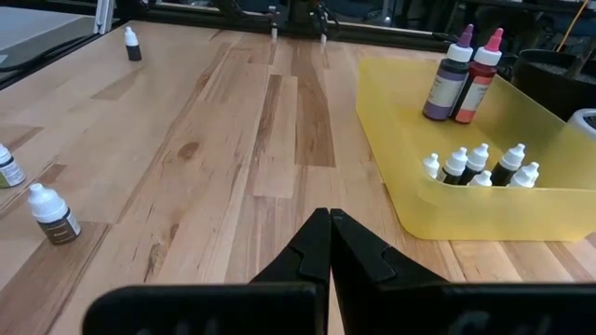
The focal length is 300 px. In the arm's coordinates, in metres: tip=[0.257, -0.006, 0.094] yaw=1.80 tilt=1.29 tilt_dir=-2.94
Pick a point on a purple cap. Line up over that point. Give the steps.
Purple cap: pixel (467, 35)
Where the gripper would land: below the image
Gap right in the image ≈ 0.190 m
Gap up in the image ≈ 0.307 m
Image right, in the arm's axes = (cos(yaw), sin(yaw)) = (cos(1.80), sin(1.80)) = (-0.227, 0.974)
Image up, in the arm's axes = (-sin(yaw), cos(yaw)) = (-0.974, -0.227)
Move = gap right × image right + gap up × image up = 0.190 × (-0.227, 0.974) + 0.307 × (-0.974, -0.227) = (-0.342, 0.115) m
Goal = tip + move = (0.257, -0.006) + (-0.342, 0.115) = (-0.085, 0.109) m
Distance to move = √((-0.342)² + 0.115²) = 0.361 m
Lined up already (within 0.02 m)? 0.361 ≥ 0.02, so no
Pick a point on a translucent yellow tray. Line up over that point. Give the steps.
Translucent yellow tray: pixel (445, 212)
Where the gripper would land: below the image
Gap right in the image ≈ 0.107 m
Gap up in the image ≈ 0.087 m
Image right, in the arm's axes = (cos(yaw), sin(yaw)) = (cos(1.80), sin(1.80)) = (-0.227, 0.974)
Image up, in the arm's axes = (-sin(yaw), cos(yaw)) = (-0.974, -0.227)
Move = gap right × image right + gap up × image up = 0.107 × (-0.227, 0.974) + 0.087 × (-0.974, -0.227) = (-0.109, 0.084) m
Goal = tip + move = (0.257, -0.006) + (-0.109, 0.084) = (0.148, 0.078) m
Distance to move = √((-0.109)² + 0.084²) = 0.138 m
Lined up already (within 0.02 m)? 0.138 ≥ 0.02, so no
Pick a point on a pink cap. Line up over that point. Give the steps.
Pink cap: pixel (491, 46)
Where the gripper would land: below the image
Gap right in the image ≈ 0.228 m
Gap up in the image ≈ 0.311 m
Image right, in the arm's axes = (cos(yaw), sin(yaw)) = (cos(1.80), sin(1.80)) = (-0.227, 0.974)
Image up, in the arm's axes = (-sin(yaw), cos(yaw)) = (-0.974, -0.227)
Move = gap right × image right + gap up × image up = 0.228 × (-0.227, 0.974) + 0.311 × (-0.974, -0.227) = (-0.355, 0.151) m
Goal = tip + move = (0.257, -0.006) + (-0.355, 0.151) = (-0.098, 0.145) m
Distance to move = √((-0.355)² + 0.151²) = 0.386 m
Lined up already (within 0.02 m)? 0.386 ≥ 0.02, so no
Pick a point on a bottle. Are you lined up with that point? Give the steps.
Bottle: pixel (452, 73)
Where the gripper would land: below the image
Gap right in the image ≈ 0.183 m
Gap up in the image ≈ 0.296 m
Image right, in the arm's axes = (cos(yaw), sin(yaw)) = (cos(1.80), sin(1.80)) = (-0.227, 0.974)
Image up, in the arm's axes = (-sin(yaw), cos(yaw)) = (-0.974, -0.227)
Move = gap right × image right + gap up × image up = 0.183 × (-0.227, 0.974) + 0.296 × (-0.974, -0.227) = (-0.330, 0.111) m
Goal = tip + move = (0.257, -0.006) + (-0.330, 0.111) = (-0.073, 0.105) m
Distance to move = √((-0.330)² + 0.111²) = 0.348 m
Lined up (within 0.02 m)? 0.348 ≥ 0.02, so no
